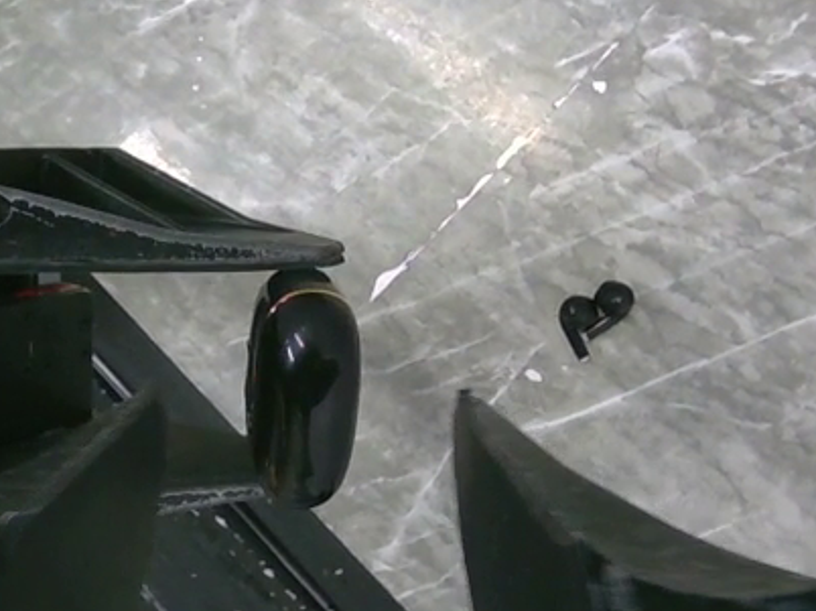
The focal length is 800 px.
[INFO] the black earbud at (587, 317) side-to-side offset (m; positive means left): -0.125
